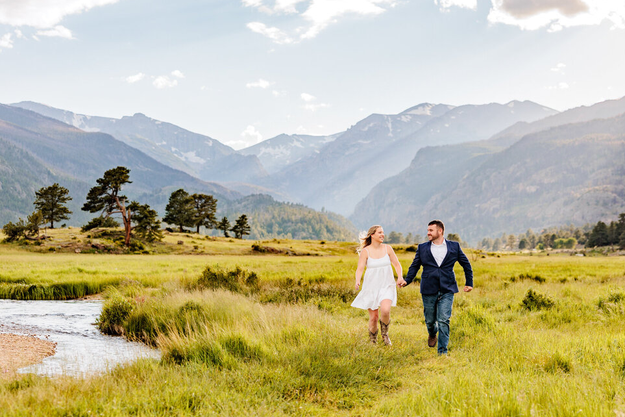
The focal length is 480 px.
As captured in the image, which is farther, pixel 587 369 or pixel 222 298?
pixel 222 298

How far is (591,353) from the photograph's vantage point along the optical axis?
8.97 meters

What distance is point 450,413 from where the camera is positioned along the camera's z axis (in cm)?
576

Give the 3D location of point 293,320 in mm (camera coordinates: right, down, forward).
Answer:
(-474, 2747, 11678)

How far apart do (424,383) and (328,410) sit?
1.98m

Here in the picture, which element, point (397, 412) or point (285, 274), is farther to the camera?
point (285, 274)

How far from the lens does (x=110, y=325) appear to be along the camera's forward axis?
48.4 ft

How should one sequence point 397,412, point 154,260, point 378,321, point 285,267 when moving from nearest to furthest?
point 397,412
point 378,321
point 285,267
point 154,260

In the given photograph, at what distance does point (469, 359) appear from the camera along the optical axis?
30.3 ft

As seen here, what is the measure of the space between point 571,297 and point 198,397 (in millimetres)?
17096

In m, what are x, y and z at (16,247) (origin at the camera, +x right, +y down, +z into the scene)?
(-34.26, 4.59, 55.53)

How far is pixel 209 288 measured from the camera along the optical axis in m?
19.9

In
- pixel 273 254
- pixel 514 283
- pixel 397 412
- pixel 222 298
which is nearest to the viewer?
pixel 397 412

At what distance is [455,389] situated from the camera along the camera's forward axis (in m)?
6.48

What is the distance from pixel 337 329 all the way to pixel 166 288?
36.9ft

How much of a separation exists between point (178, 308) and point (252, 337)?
5294 millimetres

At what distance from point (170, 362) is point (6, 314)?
38.6ft

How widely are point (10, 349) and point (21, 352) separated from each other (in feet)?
1.79

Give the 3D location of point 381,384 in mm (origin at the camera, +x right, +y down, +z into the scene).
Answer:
(1122, 2839, 7699)

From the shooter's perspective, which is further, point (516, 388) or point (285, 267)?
point (285, 267)

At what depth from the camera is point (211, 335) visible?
9926 mm

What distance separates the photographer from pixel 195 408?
615 centimetres

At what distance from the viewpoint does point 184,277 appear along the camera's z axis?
79.6ft
